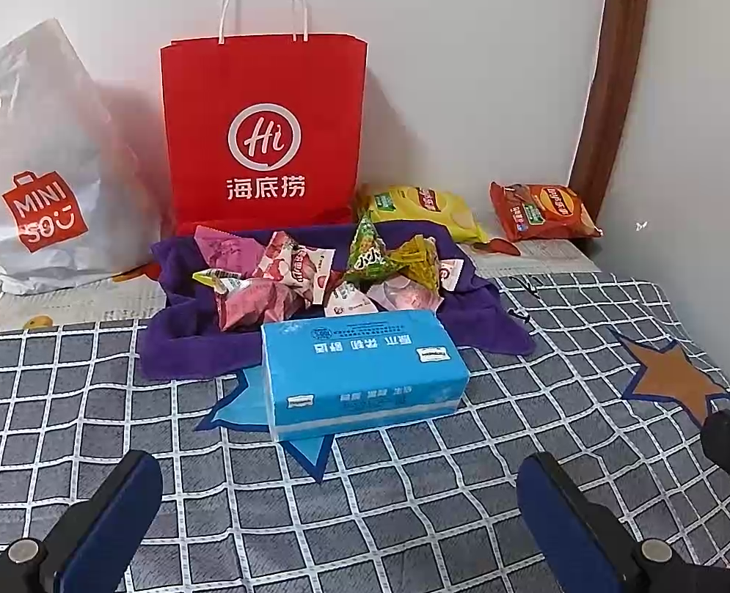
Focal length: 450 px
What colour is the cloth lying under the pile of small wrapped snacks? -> Purple
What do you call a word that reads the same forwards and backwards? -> A palindrome
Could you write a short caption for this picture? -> Snacks and shopping bags are gathered on a patterned cloth in front of a gripper.
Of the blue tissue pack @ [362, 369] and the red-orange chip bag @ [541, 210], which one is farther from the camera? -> The red-orange chip bag
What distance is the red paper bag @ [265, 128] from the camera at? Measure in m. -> 0.490 metres
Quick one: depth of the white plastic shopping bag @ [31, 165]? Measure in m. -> 0.371 metres
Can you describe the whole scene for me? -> A dark cloth with a pale grid pattern and star shapes covers the surface, with gripper fingers showing at the bottom. Small snack packets are piled on a cloth behind a boxy tissue pack. Shopping bags and larger snack bags stand or lie near the wall at the back.
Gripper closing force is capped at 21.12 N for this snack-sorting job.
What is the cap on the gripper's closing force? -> 21.12 N
